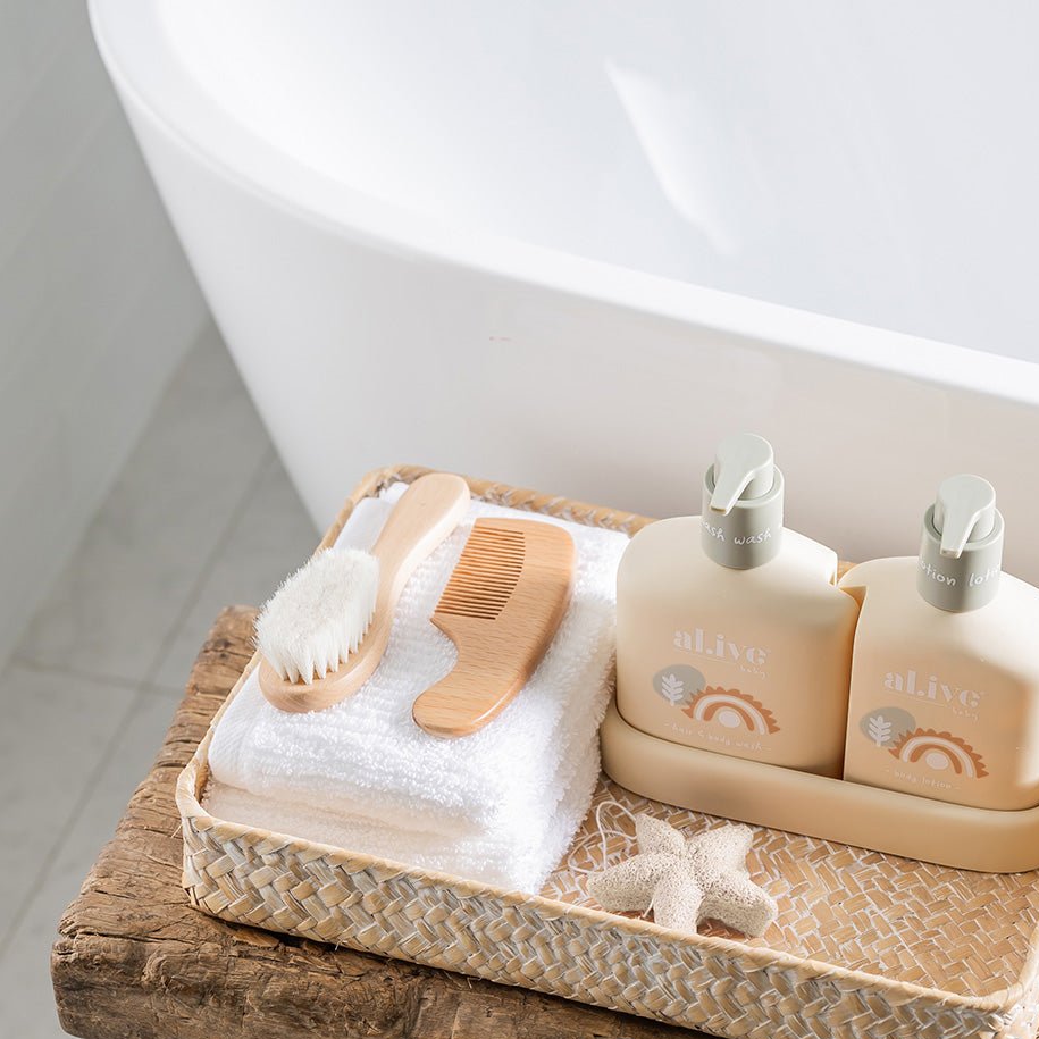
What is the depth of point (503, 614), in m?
1.46
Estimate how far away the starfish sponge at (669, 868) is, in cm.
141.3
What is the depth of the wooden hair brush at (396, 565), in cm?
143.0
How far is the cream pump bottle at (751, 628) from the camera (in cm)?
142.0
